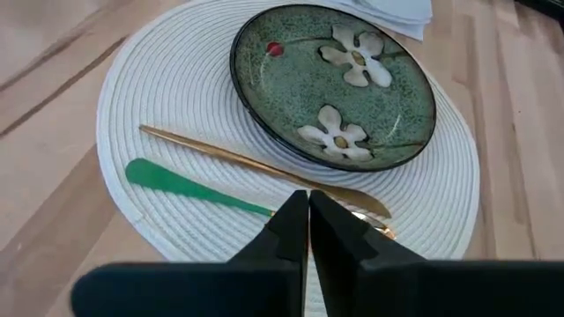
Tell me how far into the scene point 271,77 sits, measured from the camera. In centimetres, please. 27.8
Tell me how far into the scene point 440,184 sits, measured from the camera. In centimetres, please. 27.3
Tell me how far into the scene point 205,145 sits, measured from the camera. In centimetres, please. 22.9
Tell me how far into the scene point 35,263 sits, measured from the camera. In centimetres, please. 17.0
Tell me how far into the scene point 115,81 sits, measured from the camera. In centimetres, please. 24.3
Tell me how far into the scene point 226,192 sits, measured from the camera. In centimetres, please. 21.7
